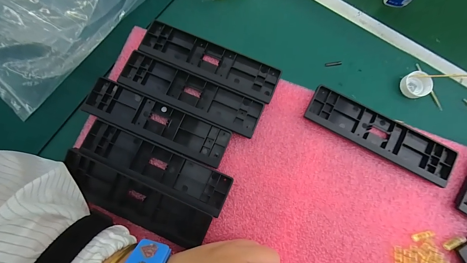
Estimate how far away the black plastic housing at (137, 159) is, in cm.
22.4
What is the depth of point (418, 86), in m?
0.257
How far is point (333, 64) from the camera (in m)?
0.269
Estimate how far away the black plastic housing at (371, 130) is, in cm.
23.5
